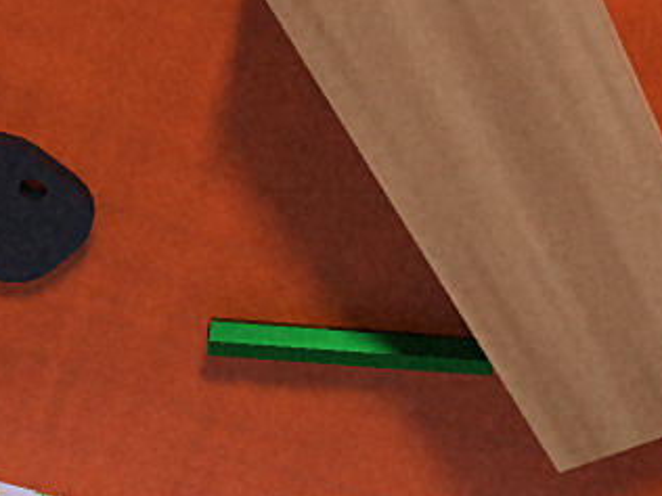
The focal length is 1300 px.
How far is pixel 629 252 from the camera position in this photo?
17.7cm

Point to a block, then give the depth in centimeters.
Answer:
(508, 124), 16.4 centimeters

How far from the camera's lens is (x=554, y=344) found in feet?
0.616

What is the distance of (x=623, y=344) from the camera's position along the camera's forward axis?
0.188 m

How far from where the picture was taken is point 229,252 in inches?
8.09

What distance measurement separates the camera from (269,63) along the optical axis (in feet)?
0.603

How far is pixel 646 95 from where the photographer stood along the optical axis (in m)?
0.186

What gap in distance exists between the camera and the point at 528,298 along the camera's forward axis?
7.18 inches

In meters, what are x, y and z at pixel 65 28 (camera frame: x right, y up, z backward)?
(-0.036, 0.030, -0.181)

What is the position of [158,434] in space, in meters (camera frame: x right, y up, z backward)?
(-0.030, -0.032, -0.231)

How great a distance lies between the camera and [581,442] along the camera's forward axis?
7.90 inches
